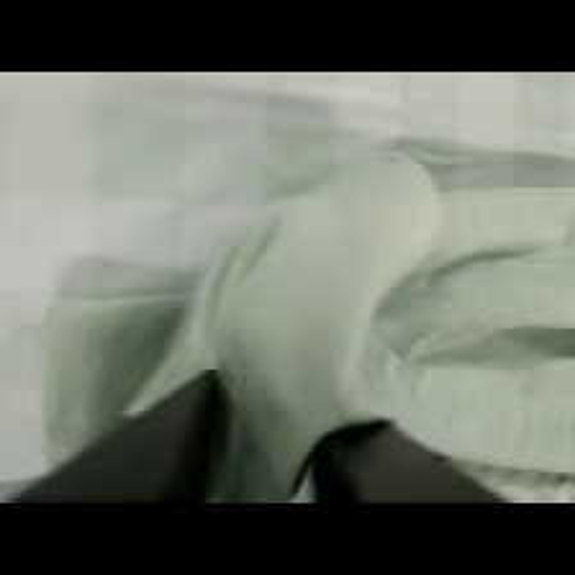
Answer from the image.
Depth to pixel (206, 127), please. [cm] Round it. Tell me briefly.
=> It's roughly 28 centimeters from the lens.
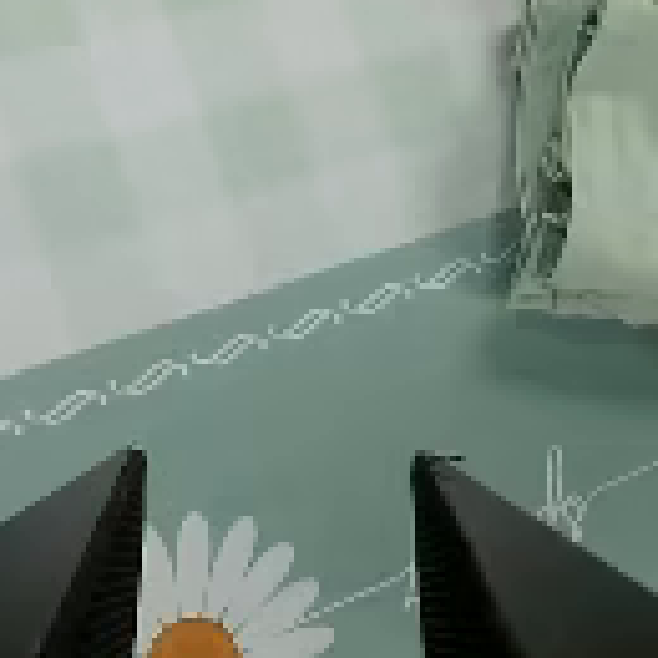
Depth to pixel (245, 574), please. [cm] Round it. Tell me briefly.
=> It's roughly 48 centimeters from the lens.
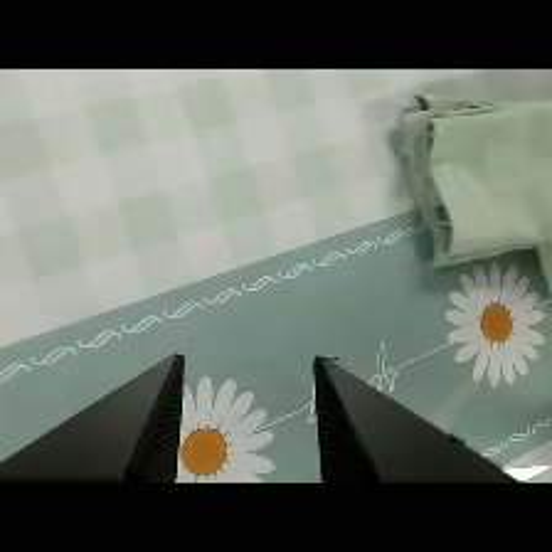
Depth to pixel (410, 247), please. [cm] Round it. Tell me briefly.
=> It's roughly 55 centimeters from the lens.
